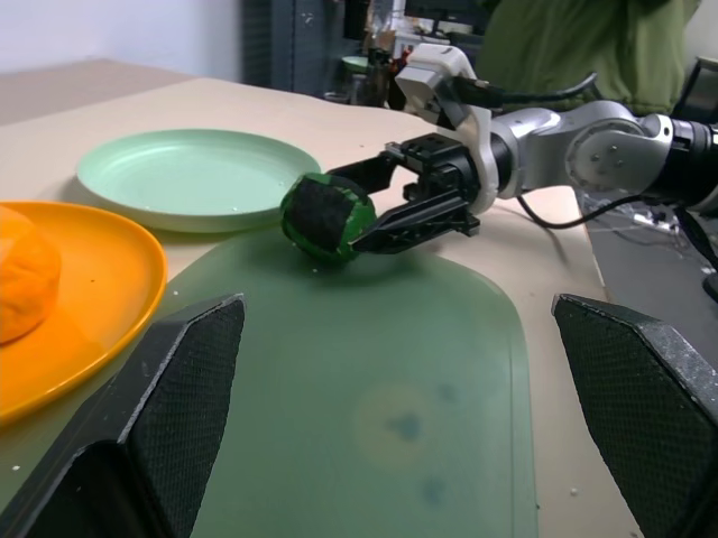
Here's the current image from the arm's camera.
I'd like the distance from the camera to point 420,164. Answer: 308 millimetres, roughly.
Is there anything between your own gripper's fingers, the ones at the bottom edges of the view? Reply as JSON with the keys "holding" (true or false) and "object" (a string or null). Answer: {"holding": false, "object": null}
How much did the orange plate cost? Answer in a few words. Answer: Can't tell from the photo.
Tell me the distance from the viewpoint to the pale green plate at pixel 198,176. Answer: The camera is 396 millimetres from the pale green plate at pixel 198,176.
Say the depth of point 468,285. Answer: Depth: 297 millimetres.
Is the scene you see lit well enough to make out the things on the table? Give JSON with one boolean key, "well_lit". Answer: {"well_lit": true}
how far is the pale green plate at pixel 198,176 from point 530,150 in real life Answer: Looks like 278 millimetres.
